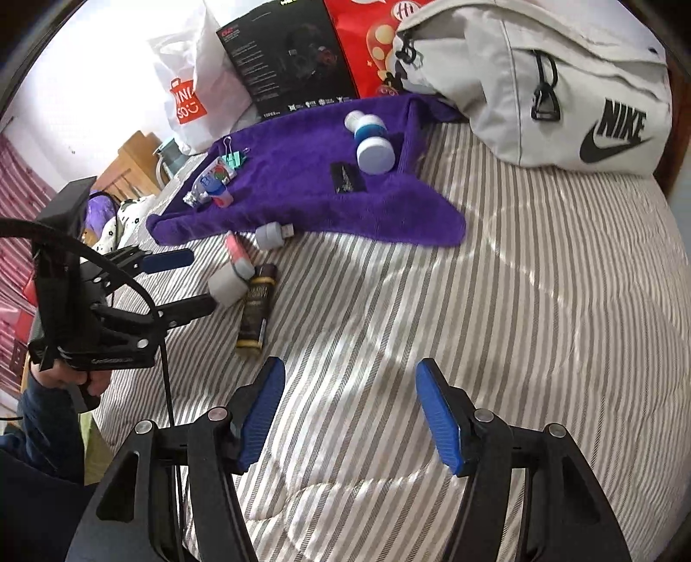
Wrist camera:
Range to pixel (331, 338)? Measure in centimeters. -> 18
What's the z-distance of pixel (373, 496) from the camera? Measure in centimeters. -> 12
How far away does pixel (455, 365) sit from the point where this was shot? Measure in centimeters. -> 15
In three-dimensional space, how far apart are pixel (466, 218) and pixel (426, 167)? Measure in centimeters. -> 8
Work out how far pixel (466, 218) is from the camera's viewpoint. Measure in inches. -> 8
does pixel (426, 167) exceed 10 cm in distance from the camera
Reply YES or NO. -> YES
